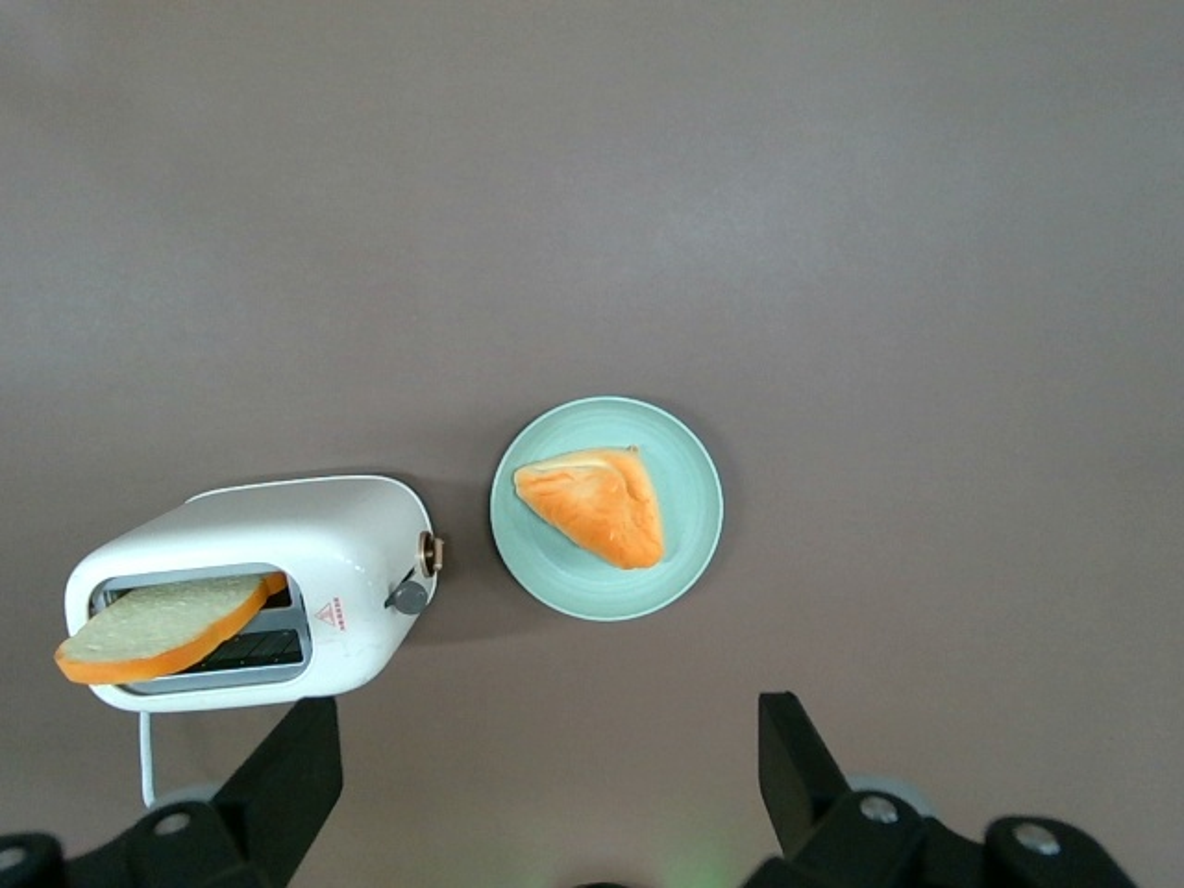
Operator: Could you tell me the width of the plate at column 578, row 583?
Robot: 20.1 cm.
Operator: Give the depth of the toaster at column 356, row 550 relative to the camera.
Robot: 49.1 cm.
